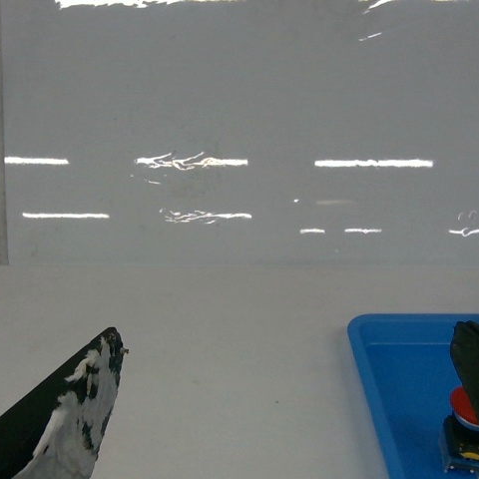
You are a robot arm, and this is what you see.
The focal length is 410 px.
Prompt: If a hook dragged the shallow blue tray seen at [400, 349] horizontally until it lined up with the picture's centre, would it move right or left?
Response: Left

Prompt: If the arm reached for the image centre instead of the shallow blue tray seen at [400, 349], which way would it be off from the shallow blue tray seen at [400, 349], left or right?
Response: Left

